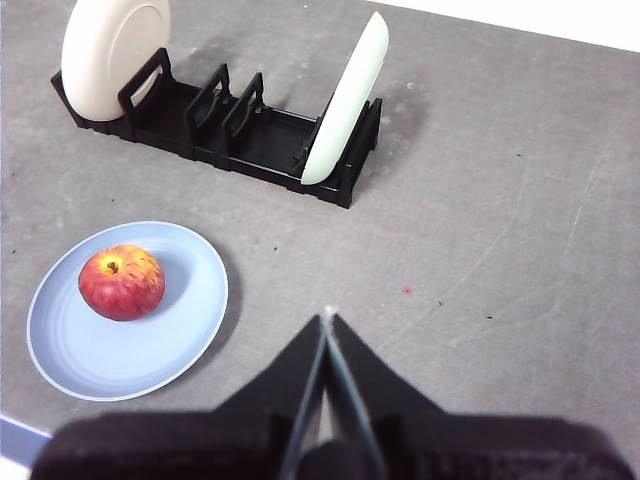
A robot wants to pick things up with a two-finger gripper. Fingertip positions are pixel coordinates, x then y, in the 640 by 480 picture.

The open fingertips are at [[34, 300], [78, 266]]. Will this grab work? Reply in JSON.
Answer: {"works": false, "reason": "slips"}

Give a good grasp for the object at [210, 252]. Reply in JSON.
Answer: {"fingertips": [[21, 349], [64, 332]]}

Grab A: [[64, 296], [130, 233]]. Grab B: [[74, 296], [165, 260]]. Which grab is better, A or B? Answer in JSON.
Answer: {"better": "B", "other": "slips"}

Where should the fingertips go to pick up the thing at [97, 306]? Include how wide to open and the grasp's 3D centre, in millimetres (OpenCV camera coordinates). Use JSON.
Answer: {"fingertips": [[81, 313], [163, 254]], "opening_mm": 90, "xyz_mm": [-198, 43, 439]}

